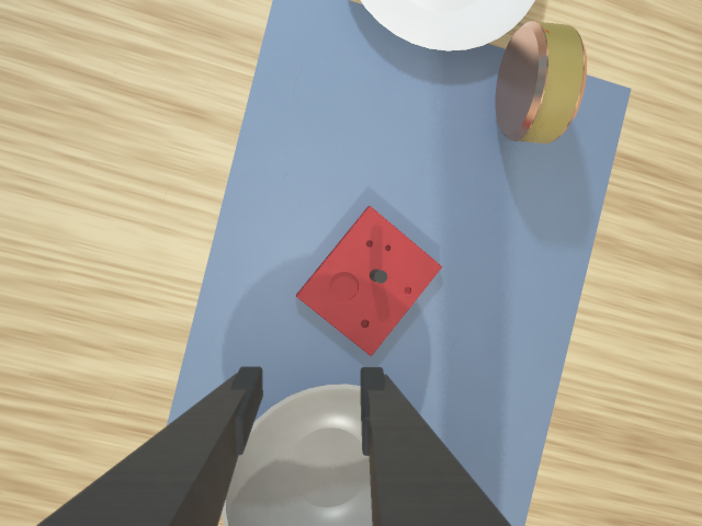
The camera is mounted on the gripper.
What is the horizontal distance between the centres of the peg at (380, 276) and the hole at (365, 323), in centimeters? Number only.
3.8
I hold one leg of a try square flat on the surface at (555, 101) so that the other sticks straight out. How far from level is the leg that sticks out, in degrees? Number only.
59
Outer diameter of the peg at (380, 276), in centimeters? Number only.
1.0
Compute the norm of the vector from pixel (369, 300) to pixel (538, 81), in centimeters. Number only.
19.8
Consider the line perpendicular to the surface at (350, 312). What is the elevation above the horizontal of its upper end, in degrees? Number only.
90
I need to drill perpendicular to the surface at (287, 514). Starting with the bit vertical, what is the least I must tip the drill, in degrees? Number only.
38
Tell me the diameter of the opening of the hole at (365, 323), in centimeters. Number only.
0.7
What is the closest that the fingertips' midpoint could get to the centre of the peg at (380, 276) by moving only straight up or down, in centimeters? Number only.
7.3
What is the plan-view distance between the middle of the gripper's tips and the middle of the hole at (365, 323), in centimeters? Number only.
6.8
